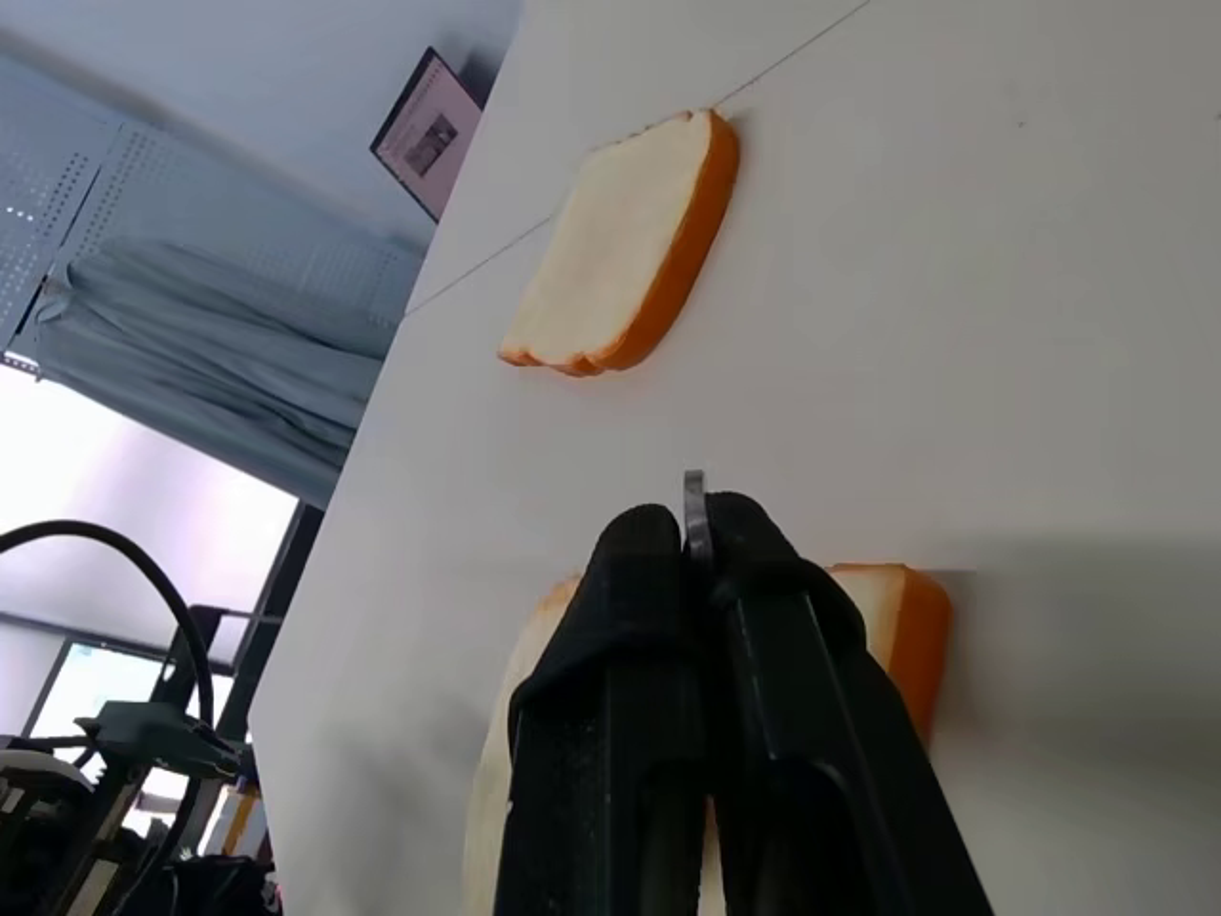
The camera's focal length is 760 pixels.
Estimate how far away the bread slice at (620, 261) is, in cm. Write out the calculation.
Physical size ≈ 10.4 cm
Opposite edges: (570, 373), (687, 114)
Apparent size = sqrt((687 - 570)^2 + (373 - 114)^2) = 284 px
Depth = focal length * physical size / apparent size = 760 * 10.4 / 284 = 27.8 cm
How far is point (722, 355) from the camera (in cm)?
22.1
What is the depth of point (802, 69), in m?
0.240
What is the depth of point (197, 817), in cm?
24.1
